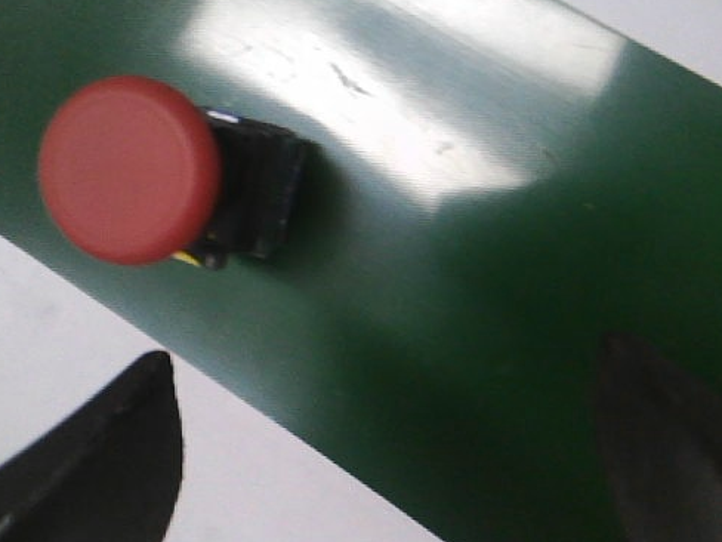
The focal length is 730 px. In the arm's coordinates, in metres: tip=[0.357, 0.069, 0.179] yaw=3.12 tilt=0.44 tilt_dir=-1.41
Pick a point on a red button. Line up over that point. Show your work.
Red button: at (127, 162)
Going straight down, the gripper lands at: (422, 336)
Error right in the image ~ -0.054 m
Error up in the image ~ 0.043 m
Image right, in the arm's axes = (cos(yaw), sin(yaw)) = (cos(3.12), sin(3.12)) = (-1.000, 0.022)
Image up, in the arm's axes = (-sin(yaw), cos(yaw)) = (-0.022, -1.000)
Move = error right * image right + error up * image up = -0.054 * (-1.000, 0.022) + 0.043 * (-0.022, -1.000) = (0.053, -0.044) m
Target = tip + move = (0.357, 0.069) + (0.053, -0.044) = (0.410, 0.025) m
Distance to move = sqrt(0.053**2 + (-0.044)**2) = 0.069 m
Lined up to begin with (within 0.02 m)? 0.069 >= 0.02, so no
